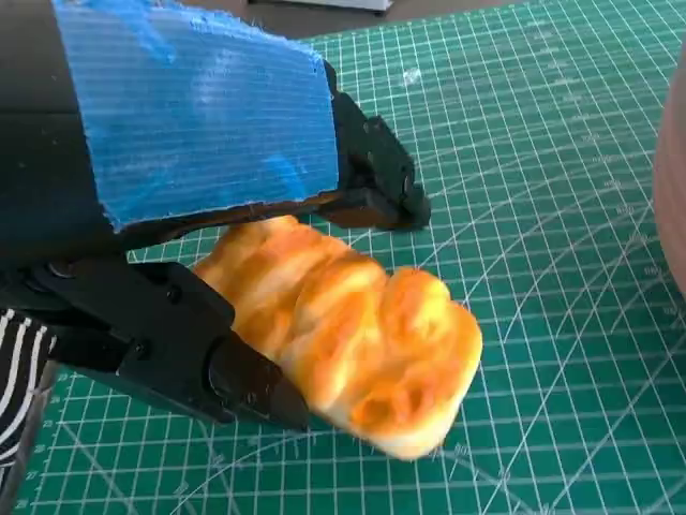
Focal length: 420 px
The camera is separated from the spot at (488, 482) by 14.2 cm.
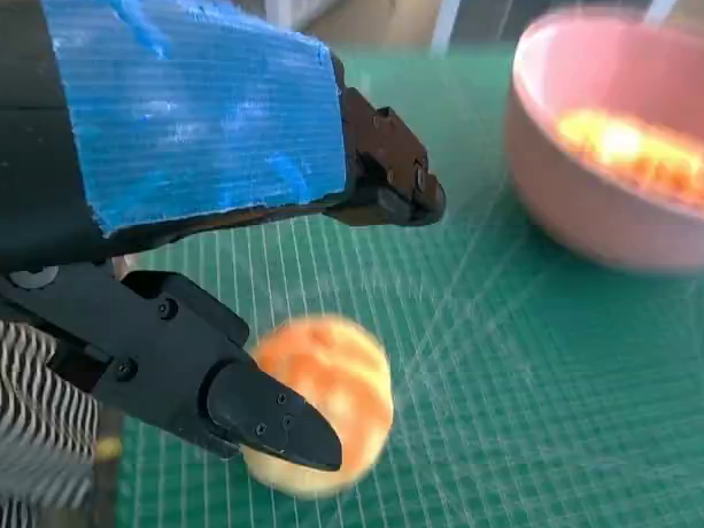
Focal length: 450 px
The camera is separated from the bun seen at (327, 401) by 16.8 cm.
